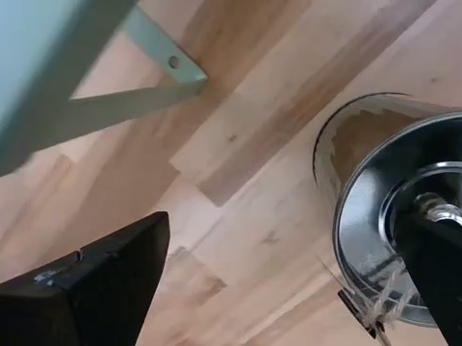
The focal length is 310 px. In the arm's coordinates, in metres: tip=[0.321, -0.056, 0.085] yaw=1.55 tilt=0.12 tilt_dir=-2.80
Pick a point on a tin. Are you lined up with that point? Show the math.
Tin: pixel (439, 213)
Going straight down, the gripper lands at: (277, 173)
Error right in the picture ≈ 0.048 m
Error up in the picture ≈ 0.010 m (measured parallel to the ground, though from here the point appears below the landing spot)
Picture right, in the arm's axes = (cos(yaw), sin(yaw)) = (cos(1.55), sin(1.55)) = (0.021, 1.000)
Picture up, in the arm's axes = (-sin(yaw), cos(yaw)) = (-1.000, 0.021)
Move = error right * picture right + error up * picture up = 0.048 * (0.021, 1.000) + 0.010 * (-1.000, 0.021) = (-0.009, 0.048) m
New position = tip + move = (0.321, -0.056) + (-0.009, 0.048) = (0.312, -0.008) m
Length of the move = sqrt((-0.009)^2 + 0.048^2) = 0.049 m
Lined up (within 0.02 m)? 0.049 >= 0.02, so no
